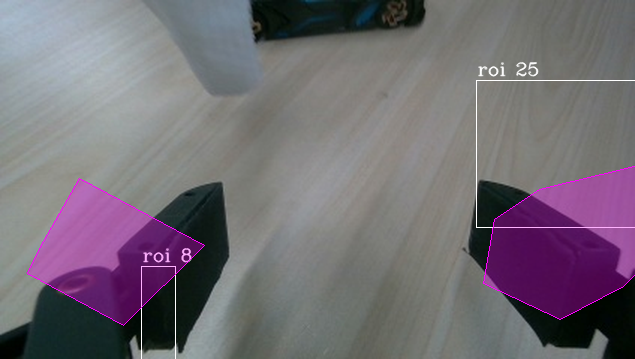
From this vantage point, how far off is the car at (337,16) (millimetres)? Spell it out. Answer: one hundred ninety-one millimetres
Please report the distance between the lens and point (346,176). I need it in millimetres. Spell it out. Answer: one hundred fifty-two millimetres
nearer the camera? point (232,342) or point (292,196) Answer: point (232,342)
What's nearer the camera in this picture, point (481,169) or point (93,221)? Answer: point (93,221)
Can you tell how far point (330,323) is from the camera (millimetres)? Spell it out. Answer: one hundred nineteen millimetres
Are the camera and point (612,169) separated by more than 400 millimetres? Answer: no
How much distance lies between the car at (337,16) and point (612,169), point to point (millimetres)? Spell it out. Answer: one hundred sixty-eight millimetres
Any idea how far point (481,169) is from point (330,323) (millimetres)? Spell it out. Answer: one hundred three millimetres
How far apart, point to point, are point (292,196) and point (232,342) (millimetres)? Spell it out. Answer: sixty-two millimetres
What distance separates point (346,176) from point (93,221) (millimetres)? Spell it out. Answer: one hundred ten millimetres
